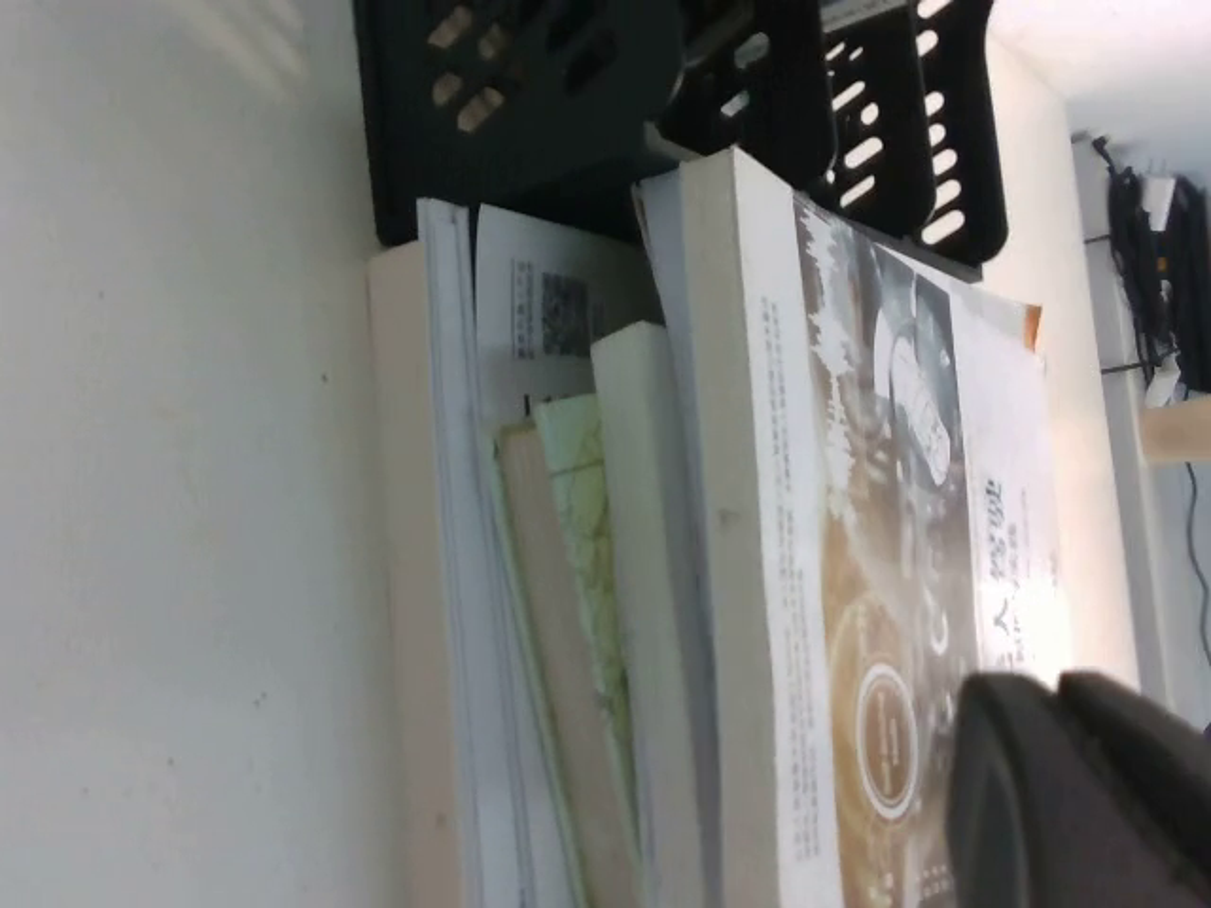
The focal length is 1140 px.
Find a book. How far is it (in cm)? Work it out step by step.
Pixel: (553, 511)
Opposite edges: (528, 659), (620, 650)
Span in pixels = √((620 − 528)² + (659 − 650)²) = 92 px
Real span ≈ 2.5 cm
Depth = focal length × real span / span in pixels = 1140 × 2.5 / 92 = 31.0 cm
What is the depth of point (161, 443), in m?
0.275
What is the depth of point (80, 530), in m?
0.255
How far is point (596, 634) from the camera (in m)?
0.282
